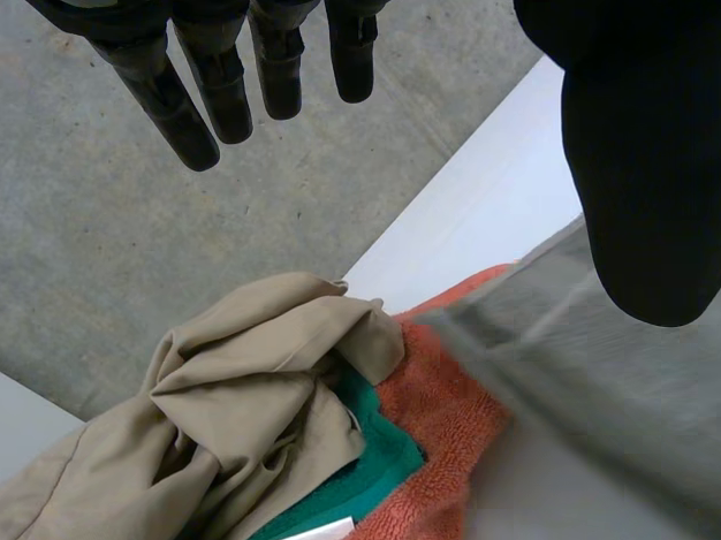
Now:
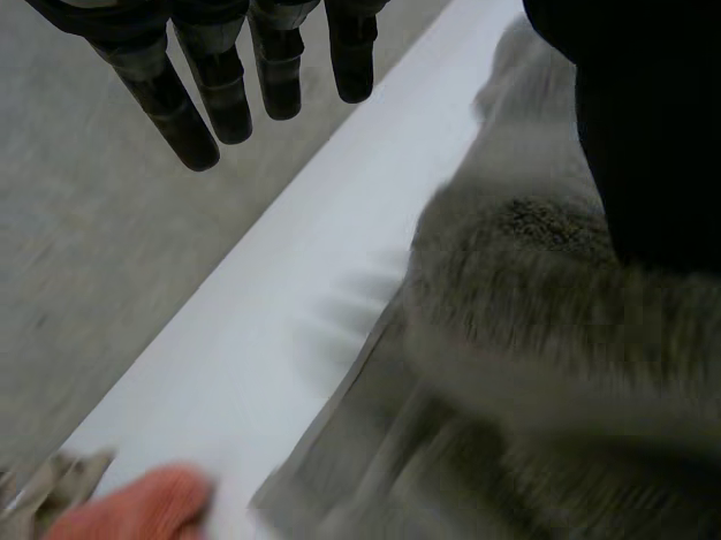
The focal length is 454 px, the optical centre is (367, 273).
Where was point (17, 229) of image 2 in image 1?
[288, 138]
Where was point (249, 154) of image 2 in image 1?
[460, 83]
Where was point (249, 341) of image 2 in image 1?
[510, 209]
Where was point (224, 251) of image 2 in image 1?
[434, 169]
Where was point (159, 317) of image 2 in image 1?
[380, 222]
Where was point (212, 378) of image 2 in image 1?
[476, 239]
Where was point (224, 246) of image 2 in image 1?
[434, 165]
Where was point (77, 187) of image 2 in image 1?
[330, 105]
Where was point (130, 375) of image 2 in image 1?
[362, 265]
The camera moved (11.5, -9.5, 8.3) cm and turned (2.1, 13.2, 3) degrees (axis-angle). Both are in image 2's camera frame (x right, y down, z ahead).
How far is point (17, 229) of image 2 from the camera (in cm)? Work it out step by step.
Match in image 1: (288, 138)
Lens distortion: small
With the camera's turn undone = (288, 138) rotated by (-2.1, -13.2, -3) degrees = (168, 154)
Disparity in x = 168 - 17 = 151 px
Pixels from centre = 168 - 367 = -199 px
Depth = (focal length * move right - pixels from centre * move ahead) / disparity = (454 * 11.5 - (-199) * 8.3) / 151 = (5221 - (-1651.7)) / 151 = 6872.7 / 151 = 45.5 cm
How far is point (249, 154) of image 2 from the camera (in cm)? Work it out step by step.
Match in image 1: (460, 83)
Lens distortion: small
With the camera's turn undone = (460, 83) rotated by (-2.1, -13.2, -3) degrees = (344, 104)
Disparity in x = 344 - 249 = 95 px
Pixels from centre = 344 - 367 = -23 px
Depth = (focal length * move right - pixels from centre * move ahead) / disparity = (454 * 11.5 - (-23) * 8.3) / 95 = (5221 - (-190.9)) / 95 = 5411.9 / 95 = 57.0 cm
